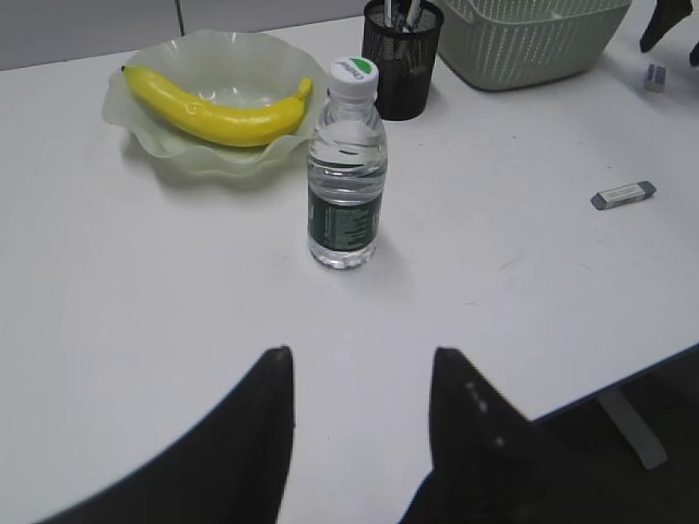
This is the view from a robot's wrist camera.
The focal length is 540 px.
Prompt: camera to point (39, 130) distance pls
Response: Looks like 54.3 cm.

